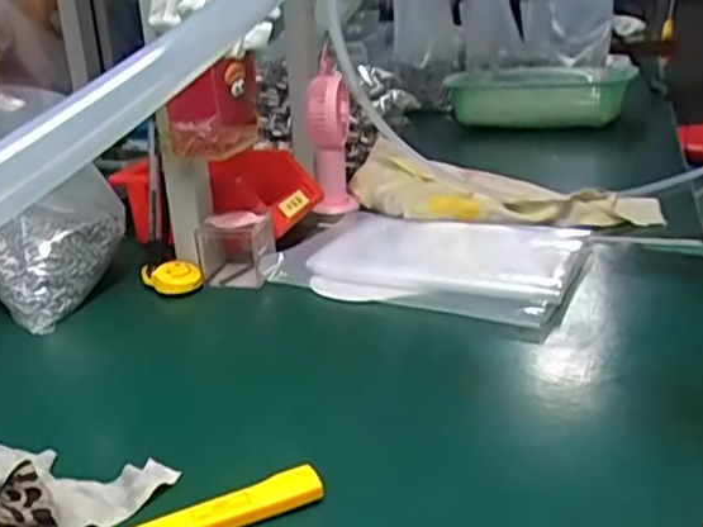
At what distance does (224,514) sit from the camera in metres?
0.384

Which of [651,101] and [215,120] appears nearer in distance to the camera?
[215,120]

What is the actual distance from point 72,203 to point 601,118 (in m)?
0.912

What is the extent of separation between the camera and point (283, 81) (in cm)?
100.7

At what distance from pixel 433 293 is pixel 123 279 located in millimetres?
287

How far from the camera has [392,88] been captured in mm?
1073

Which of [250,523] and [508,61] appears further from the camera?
[508,61]

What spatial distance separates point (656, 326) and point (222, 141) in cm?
36.9

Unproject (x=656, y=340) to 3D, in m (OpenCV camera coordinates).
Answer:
(0.217, 0.054, 0.543)

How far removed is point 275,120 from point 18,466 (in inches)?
28.17

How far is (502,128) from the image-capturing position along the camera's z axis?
4.435 ft

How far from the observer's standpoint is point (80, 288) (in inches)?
25.59

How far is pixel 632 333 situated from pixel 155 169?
1.415 feet

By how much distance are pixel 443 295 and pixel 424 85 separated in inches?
44.98

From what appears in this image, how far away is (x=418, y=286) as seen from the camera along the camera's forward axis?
0.636 meters

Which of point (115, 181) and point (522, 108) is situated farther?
point (522, 108)

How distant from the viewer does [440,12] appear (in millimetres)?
1818

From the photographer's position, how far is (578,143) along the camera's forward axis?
1331mm

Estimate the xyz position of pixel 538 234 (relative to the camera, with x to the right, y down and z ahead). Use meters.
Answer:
(0.173, -0.026, 0.703)

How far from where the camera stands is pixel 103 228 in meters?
0.667

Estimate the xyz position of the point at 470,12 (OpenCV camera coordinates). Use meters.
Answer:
(0.299, -0.632, 1.898)

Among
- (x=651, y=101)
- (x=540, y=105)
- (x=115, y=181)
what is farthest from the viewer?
(x=651, y=101)

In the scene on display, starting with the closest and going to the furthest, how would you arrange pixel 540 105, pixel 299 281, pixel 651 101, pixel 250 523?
pixel 250 523 → pixel 299 281 → pixel 540 105 → pixel 651 101
